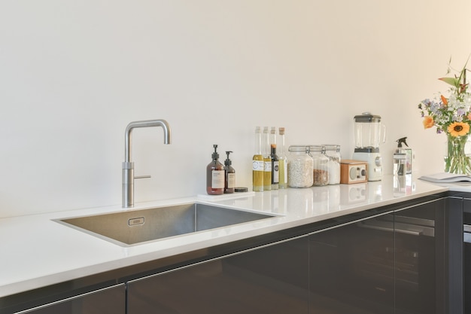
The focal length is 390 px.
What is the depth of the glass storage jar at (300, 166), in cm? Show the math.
Endpoints: (300, 145), (300, 188)
Actual size ≈ 21.9 cm
Size in pixels = 188 - 145 = 43 px
Distance = focal length × actual size / size in pixels = 390 × 21.9 / 43 = 198.6 cm
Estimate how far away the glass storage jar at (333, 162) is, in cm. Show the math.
Endpoints: (331, 144), (336, 184)
Actual size ≈ 22.4 cm
Size in pixels = √((336 - 331)² + (184 - 144)²) = 40 px
Distance = focal length × actual size / size in pixels = 390 × 22.4 / 40 = 218.4 cm
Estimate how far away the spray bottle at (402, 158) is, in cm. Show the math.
Endpoints: (403, 136), (403, 175)
Actual size ≈ 27.7 cm
Size in pixels = 175 - 136 = 39 px
Distance = focal length × actual size / size in pixels = 390 × 27.7 / 39 = 277.0 cm
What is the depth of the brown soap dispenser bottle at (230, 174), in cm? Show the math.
Endpoints: (229, 150), (229, 193)
Actual size ≈ 18.3 cm
Size in pixels = 193 - 150 = 43 px
Distance = focal length × actual size / size in pixels = 390 × 18.3 / 43 = 166.0 cm
